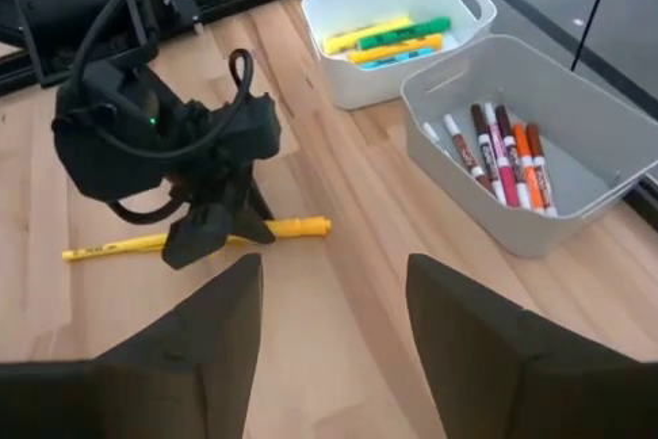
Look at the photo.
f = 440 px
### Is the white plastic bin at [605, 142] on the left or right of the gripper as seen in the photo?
right

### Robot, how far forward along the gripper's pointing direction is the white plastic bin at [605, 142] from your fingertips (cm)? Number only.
29.2

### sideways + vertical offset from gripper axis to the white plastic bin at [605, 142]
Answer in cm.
27.0 to the right / 3.7 down

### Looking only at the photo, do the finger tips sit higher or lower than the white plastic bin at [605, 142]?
lower

